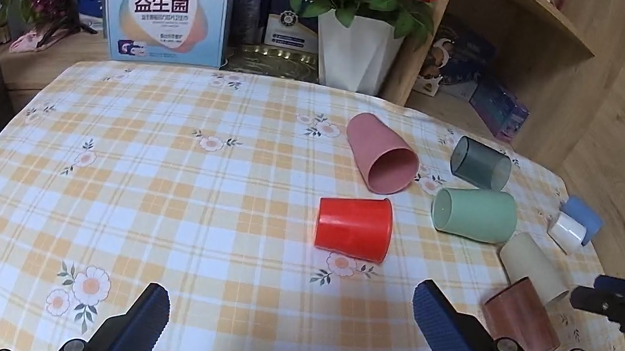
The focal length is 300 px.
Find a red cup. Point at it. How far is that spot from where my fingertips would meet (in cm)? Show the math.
Where the fingertips would meet: pixel (289, 275), depth ≈ 13.1 cm
Red cup: pixel (355, 228), depth ≈ 26.5 cm
Forward = object depth - fingertip depth = 26.5 - 13.1 = 13.4 cm
Right of the fingertips ≈ 5.9 cm
Down from the fingertips ≈ -0.7 cm
Distance = √(forward² + right² + down²) = √(13.4² + 5.9² + (-0.7)²) = 14.7 cm
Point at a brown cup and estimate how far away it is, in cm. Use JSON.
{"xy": [516, 315], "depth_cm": 22.5}
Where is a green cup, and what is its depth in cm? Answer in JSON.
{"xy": [481, 215], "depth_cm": 31.5}
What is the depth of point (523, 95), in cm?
61.8
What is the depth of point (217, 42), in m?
0.548
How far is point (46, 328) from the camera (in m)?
0.180
